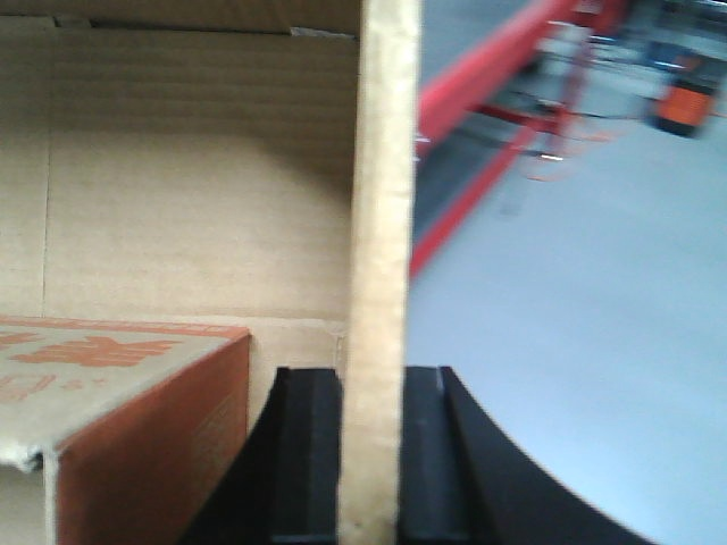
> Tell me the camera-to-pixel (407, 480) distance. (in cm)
7.8 cm
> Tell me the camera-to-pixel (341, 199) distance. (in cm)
26.5 cm
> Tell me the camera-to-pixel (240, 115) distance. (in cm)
26.5 cm
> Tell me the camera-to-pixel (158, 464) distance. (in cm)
17.3 cm
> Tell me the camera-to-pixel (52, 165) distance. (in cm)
26.9 cm
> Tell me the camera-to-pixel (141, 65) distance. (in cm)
26.7 cm
